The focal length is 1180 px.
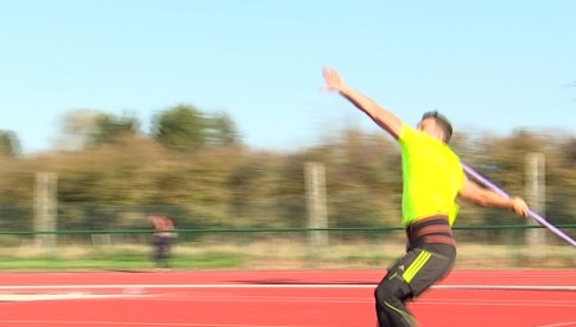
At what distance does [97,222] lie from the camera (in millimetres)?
38893

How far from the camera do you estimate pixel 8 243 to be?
3765cm

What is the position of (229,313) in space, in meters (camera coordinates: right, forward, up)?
(-0.85, 17.17, -2.18)

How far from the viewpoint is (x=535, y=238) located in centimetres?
3050

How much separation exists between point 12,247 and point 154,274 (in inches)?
355

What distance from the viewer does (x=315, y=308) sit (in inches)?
702

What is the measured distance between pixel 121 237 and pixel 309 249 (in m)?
7.29

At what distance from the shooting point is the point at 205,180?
4810 centimetres

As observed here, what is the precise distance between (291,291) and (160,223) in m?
13.3

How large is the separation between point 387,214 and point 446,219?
29.8 metres

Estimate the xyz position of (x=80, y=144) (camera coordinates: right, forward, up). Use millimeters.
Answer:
(-10713, 61077, 959)

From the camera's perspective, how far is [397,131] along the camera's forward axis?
7.78 m

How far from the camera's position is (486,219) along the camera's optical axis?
34.8 metres

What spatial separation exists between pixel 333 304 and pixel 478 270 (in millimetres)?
11868

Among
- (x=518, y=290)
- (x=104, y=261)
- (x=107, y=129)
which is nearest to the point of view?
(x=518, y=290)

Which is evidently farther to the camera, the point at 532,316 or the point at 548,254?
the point at 548,254

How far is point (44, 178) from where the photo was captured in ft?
130

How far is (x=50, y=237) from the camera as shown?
3697 centimetres

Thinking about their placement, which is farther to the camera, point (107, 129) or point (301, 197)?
point (107, 129)

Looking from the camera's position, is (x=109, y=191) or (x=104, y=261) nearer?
(x=104, y=261)

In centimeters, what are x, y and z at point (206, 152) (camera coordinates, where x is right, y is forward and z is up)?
(-342, 4958, 46)

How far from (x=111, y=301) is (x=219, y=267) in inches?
546

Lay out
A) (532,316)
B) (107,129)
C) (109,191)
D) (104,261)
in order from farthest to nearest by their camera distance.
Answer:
(107,129) > (109,191) > (104,261) > (532,316)
